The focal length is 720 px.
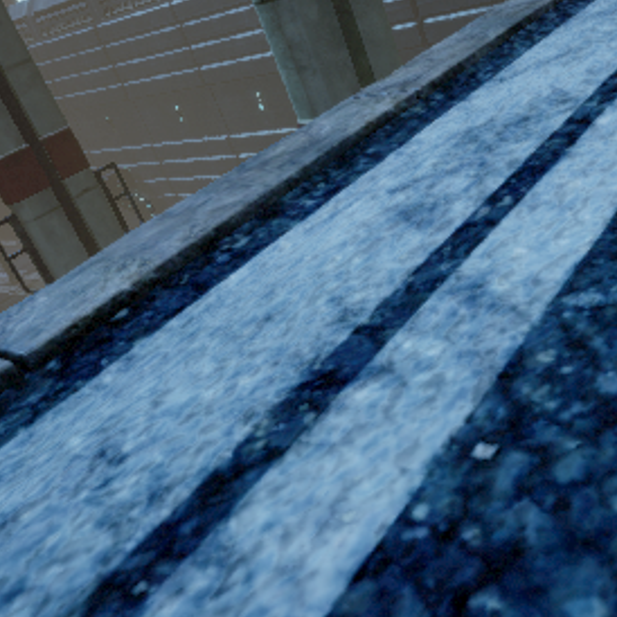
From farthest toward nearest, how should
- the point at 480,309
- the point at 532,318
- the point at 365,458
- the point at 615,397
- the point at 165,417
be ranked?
the point at 165,417 → the point at 480,309 → the point at 532,318 → the point at 365,458 → the point at 615,397

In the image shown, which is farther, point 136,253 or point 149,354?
point 136,253

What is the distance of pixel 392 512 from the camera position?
687 mm

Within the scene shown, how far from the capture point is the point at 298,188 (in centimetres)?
169

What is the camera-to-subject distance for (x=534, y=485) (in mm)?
642

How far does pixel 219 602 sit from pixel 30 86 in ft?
64.4

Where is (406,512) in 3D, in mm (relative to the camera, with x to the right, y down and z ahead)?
(95, 185, 680)

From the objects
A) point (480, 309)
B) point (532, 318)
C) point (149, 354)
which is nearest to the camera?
point (532, 318)

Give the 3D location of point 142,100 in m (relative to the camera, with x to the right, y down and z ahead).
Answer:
(-7.73, -10.22, 35.64)

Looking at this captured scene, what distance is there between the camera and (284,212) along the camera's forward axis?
5.26ft

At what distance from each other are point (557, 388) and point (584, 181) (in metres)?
0.53

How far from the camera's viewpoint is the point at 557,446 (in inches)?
26.3

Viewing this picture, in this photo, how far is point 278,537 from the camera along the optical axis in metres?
0.72

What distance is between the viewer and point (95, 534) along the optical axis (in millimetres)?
841

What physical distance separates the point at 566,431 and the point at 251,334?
0.54m

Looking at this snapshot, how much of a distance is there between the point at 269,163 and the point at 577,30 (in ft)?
3.58

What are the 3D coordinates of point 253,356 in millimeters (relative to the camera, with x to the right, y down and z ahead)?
(-68, 62, 1043)

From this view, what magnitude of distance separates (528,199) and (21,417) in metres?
0.87

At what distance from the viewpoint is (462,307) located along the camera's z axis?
0.94 m

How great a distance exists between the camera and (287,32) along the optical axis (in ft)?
32.3

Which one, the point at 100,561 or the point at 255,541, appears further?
the point at 100,561

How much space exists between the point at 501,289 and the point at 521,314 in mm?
75

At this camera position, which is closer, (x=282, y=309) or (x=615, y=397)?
(x=615, y=397)
